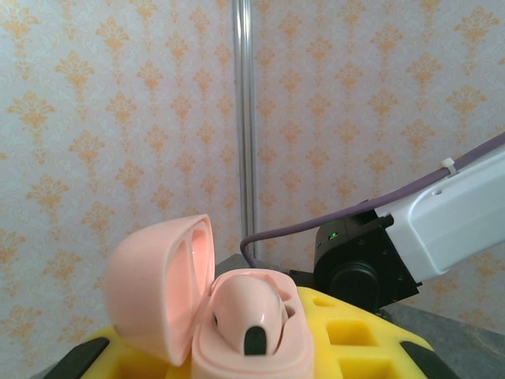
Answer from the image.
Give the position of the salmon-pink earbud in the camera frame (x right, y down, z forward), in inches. (0.0, 0.9, 2.4)
